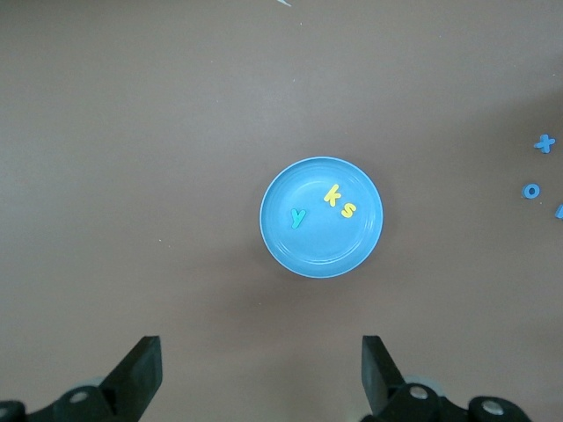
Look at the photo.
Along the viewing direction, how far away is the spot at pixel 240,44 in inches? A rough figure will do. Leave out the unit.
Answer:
21
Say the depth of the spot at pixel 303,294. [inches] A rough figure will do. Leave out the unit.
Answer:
23
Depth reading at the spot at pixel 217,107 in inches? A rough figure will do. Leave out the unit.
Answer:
21
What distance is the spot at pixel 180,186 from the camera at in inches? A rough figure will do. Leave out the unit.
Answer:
22
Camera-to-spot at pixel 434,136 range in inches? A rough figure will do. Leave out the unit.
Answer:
22
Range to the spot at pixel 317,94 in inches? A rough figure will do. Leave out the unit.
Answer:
21
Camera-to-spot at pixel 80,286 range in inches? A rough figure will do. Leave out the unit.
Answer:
23
